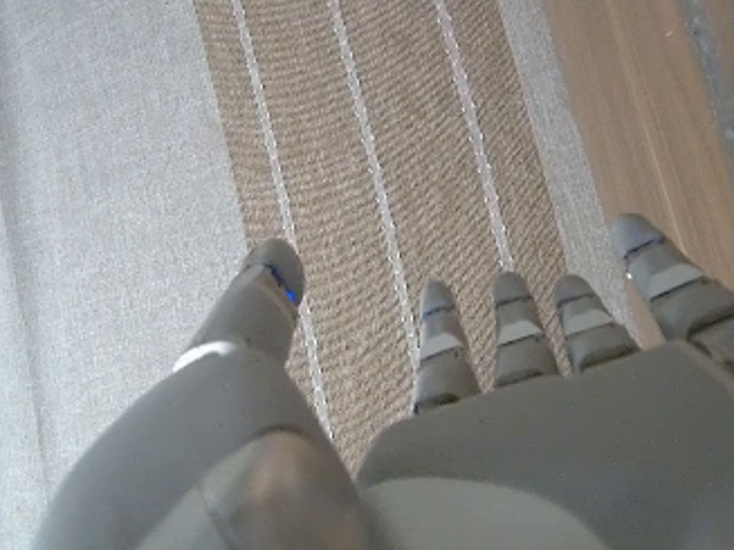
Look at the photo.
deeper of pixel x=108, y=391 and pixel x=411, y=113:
pixel x=108, y=391
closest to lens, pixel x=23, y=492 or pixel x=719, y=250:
pixel x=719, y=250
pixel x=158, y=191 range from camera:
0.574 metres
